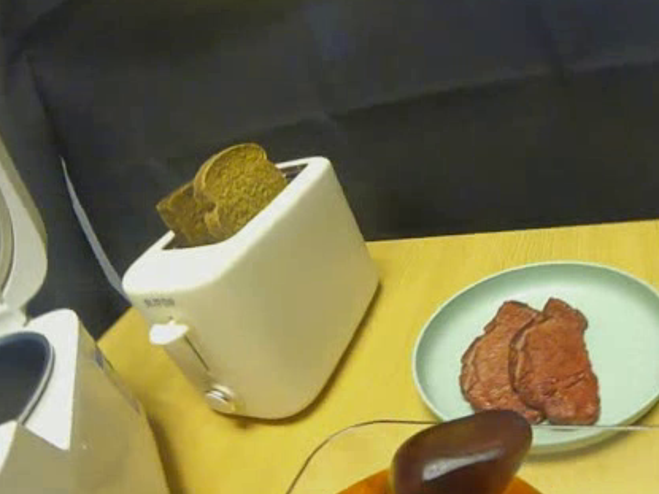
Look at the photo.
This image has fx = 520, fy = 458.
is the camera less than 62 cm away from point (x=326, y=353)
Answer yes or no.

yes

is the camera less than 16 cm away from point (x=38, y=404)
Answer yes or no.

no

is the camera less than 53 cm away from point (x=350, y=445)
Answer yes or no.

yes

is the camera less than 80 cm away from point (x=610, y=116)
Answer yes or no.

yes

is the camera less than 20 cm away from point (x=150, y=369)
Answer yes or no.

no

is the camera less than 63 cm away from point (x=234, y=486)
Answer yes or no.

yes

